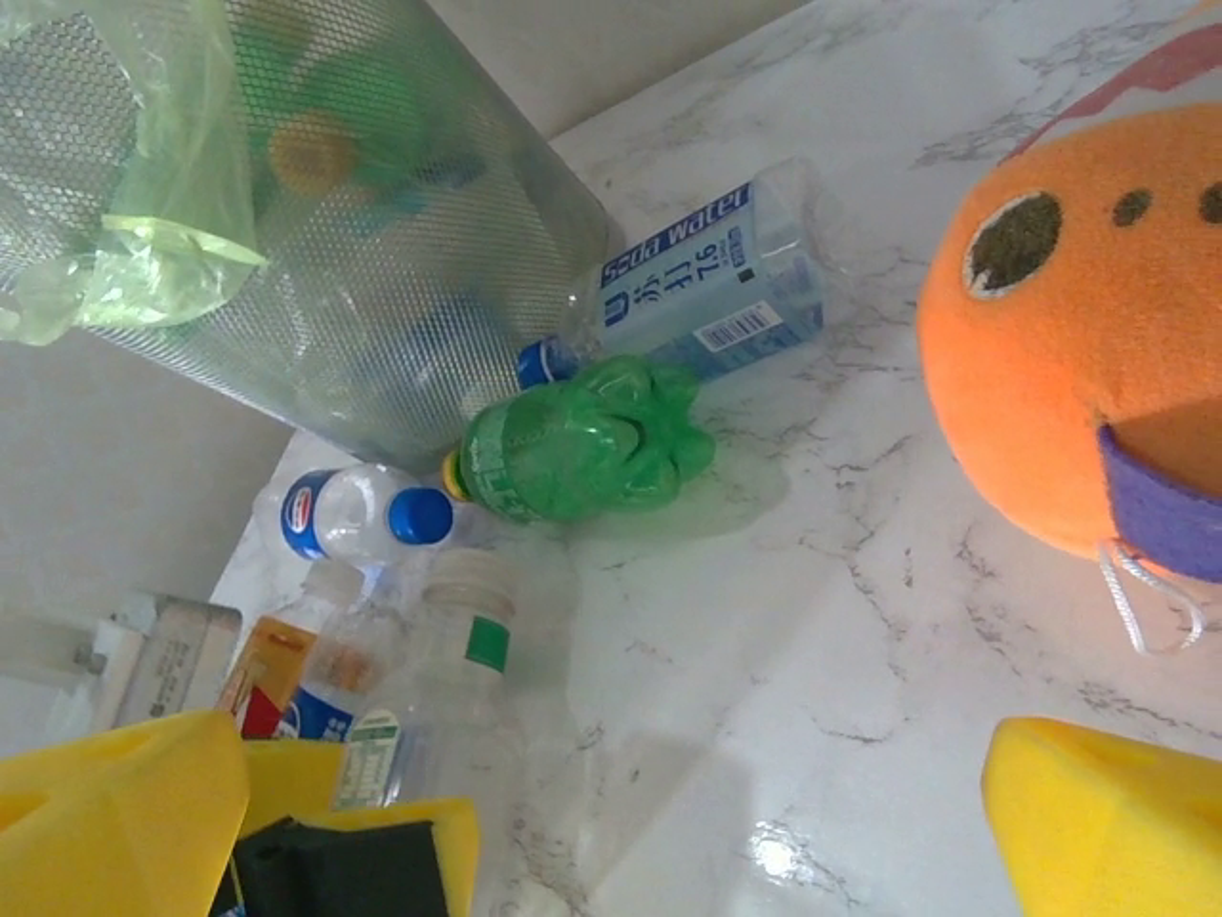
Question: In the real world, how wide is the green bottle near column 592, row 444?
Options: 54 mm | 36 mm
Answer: 54 mm

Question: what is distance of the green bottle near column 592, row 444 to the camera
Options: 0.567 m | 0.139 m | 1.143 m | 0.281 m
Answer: 0.281 m

